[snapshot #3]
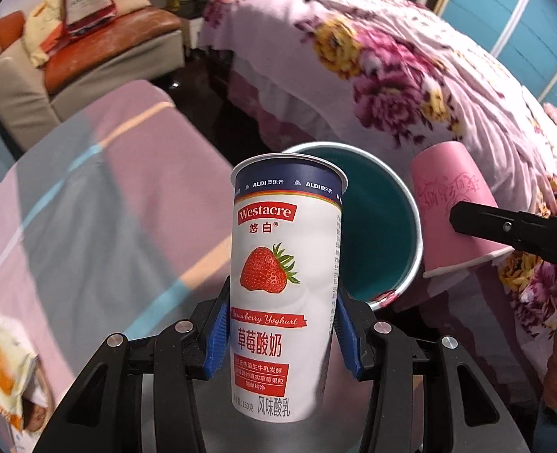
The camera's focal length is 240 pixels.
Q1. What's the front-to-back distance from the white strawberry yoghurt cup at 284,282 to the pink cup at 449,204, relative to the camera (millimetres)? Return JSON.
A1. {"value_mm": 36}

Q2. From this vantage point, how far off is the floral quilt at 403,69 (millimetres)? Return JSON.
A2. {"value_mm": 267}

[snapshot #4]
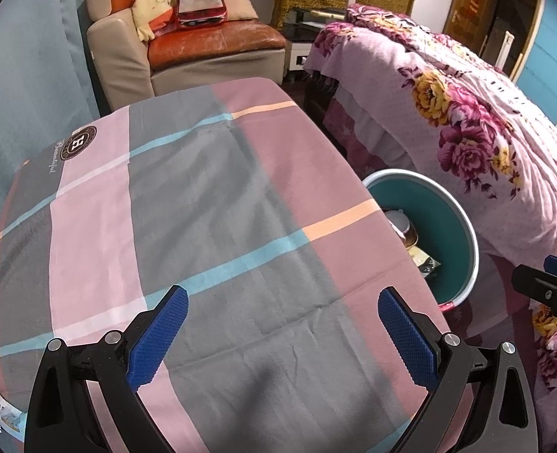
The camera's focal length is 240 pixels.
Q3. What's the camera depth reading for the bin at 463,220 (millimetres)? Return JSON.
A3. {"value_mm": 308}

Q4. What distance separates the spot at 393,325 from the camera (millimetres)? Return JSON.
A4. {"value_mm": 91}

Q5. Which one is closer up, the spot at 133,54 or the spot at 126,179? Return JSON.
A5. {"value": "spot at 126,179"}

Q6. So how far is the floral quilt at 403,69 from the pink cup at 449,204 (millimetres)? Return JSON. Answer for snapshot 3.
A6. {"value_mm": 283}

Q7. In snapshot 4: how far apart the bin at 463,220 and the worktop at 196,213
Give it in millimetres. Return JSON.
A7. {"value_mm": 401}

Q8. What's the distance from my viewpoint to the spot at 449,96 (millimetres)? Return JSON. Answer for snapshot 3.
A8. {"value_mm": 245}

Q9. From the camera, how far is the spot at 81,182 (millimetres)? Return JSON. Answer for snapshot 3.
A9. {"value_mm": 194}

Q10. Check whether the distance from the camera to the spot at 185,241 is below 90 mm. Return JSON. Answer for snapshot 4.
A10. {"value": false}

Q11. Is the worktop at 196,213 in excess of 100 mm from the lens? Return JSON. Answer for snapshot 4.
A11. {"value": true}

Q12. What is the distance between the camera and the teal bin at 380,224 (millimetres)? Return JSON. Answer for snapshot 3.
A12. {"value_mm": 369}

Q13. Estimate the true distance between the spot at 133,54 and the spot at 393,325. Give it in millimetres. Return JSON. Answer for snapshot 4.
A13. {"value_mm": 1133}

